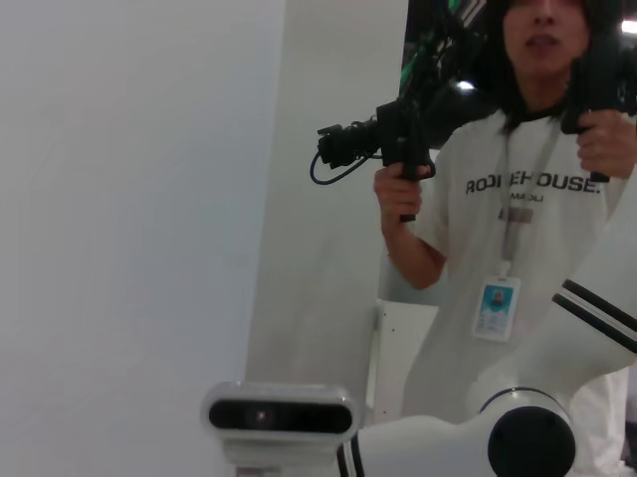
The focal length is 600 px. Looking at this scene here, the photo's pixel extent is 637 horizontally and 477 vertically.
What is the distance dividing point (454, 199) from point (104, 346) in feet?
2.035

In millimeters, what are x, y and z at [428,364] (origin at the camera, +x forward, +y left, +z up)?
(1053, -201, -214)

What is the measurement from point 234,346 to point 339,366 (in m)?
1.009

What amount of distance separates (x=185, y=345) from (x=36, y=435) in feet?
0.647

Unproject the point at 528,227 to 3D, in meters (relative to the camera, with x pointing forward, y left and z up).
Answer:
(0.969, -0.343, 0.023)

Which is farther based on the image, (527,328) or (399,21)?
(399,21)

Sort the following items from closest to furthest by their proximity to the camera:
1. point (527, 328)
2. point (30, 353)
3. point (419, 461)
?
point (419, 461)
point (30, 353)
point (527, 328)

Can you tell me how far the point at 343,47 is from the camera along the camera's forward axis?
5.969 ft

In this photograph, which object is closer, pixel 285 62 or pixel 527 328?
pixel 527 328

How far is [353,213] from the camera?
177.2 centimetres

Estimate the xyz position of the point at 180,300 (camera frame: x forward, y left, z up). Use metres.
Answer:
(0.752, 0.163, -0.074)

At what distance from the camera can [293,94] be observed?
1805 millimetres

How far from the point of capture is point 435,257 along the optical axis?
110.0cm

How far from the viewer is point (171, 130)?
0.773 meters

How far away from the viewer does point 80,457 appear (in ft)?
2.360

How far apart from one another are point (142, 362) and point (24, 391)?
0.451 ft

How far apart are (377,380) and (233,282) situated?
0.929m

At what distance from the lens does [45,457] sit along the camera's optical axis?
28.16 inches

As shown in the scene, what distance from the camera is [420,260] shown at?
105.3cm

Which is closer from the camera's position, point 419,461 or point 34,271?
point 419,461

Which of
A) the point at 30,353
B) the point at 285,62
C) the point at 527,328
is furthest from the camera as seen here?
the point at 285,62

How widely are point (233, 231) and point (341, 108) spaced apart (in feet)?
3.670

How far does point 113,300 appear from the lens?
0.743 meters
